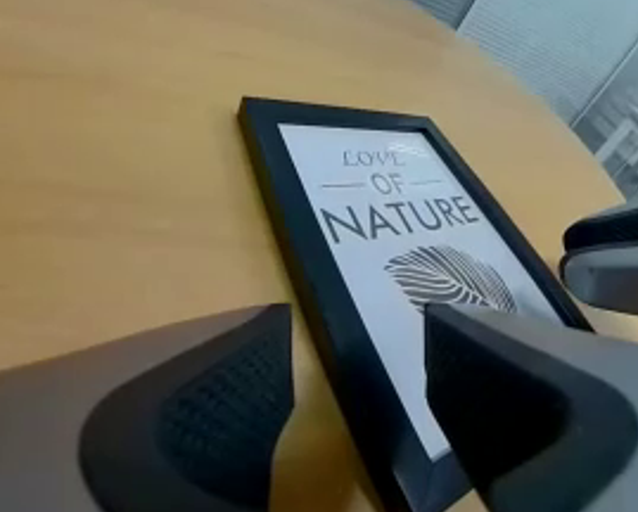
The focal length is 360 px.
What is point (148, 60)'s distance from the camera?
0.191m

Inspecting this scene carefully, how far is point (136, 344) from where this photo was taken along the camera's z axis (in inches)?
3.04

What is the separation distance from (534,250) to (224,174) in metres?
0.188

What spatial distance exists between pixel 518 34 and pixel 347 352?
5.081ft

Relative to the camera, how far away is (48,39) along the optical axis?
167mm

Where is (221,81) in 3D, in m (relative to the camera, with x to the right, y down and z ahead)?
(-0.065, -0.107, 0.207)

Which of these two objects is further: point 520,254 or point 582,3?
point 582,3

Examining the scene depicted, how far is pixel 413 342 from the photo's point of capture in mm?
148

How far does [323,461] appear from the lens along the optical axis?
116mm

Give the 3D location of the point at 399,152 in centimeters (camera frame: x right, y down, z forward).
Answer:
(5.2, -6.5, 22.0)

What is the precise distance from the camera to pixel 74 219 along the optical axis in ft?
0.416

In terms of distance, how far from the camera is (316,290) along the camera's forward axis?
0.142 metres

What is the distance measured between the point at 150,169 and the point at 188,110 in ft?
0.165

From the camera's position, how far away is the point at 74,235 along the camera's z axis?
0.406 ft

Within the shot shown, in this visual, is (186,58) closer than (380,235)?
No

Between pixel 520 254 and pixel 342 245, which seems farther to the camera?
pixel 520 254

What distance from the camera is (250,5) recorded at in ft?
0.964

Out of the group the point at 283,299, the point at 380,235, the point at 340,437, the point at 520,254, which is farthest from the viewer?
the point at 520,254

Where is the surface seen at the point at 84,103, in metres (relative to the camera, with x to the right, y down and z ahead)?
(-0.122, -0.068, 0.155)

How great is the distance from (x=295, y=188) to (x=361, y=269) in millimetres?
48

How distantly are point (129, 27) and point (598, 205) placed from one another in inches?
18.78

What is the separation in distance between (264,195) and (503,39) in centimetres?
147.3

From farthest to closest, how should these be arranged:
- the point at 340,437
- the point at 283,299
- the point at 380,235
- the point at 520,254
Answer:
the point at 520,254, the point at 380,235, the point at 283,299, the point at 340,437
